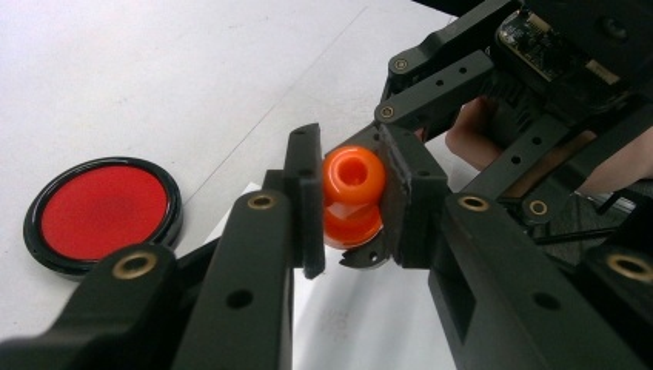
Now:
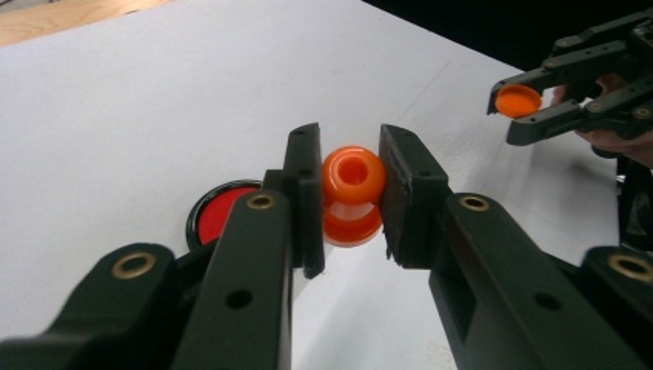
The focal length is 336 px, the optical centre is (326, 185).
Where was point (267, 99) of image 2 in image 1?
[148, 63]
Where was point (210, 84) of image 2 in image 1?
[75, 49]
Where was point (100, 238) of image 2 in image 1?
out of view
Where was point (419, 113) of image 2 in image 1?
[328, 65]
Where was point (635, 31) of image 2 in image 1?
moved
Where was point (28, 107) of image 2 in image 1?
out of view
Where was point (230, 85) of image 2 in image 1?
[102, 50]
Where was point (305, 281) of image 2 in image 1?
hidden
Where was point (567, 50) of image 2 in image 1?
moved
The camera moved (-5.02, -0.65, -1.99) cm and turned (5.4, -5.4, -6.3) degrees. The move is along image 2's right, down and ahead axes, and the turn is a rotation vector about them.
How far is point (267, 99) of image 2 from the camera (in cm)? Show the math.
Match in image 1: (148, 63)
Lens distortion: small
Corrected for the turn = (148, 63) rotated by (-5.4, 5.4, 6.3) degrees = (203, 86)
Disparity in x = 203 - 267 = -64 px
Pixels from centre = 203 - 326 = -123 px
Depth = (focal length × move right - pixels from centre × move ahead) / disparity = (336 × (-5.02) - (-123) × (-1.99)) / (-64) = (-1686.72 - 244.77) / (-64) = -1931.49 / (-64) = 30.2 cm
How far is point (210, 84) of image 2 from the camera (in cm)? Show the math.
Match in image 1: (75, 49)
Lens distortion: small
Corrected for the turn = (75, 49) rotated by (-5.4, 5.4, 6.3) degrees = (142, 69)
Disparity in x = 142 - 210 = -68 px
Pixels from centre = 142 - 326 = -184 px
Depth = (focal length × move right - pixels from centre × move ahead) / disparity = (336 × (-5.02) - (-184) × (-1.99)) / (-68) = (-1686.72 - 366.16) / (-68) = -2052.88 / (-68) = 30.2 cm
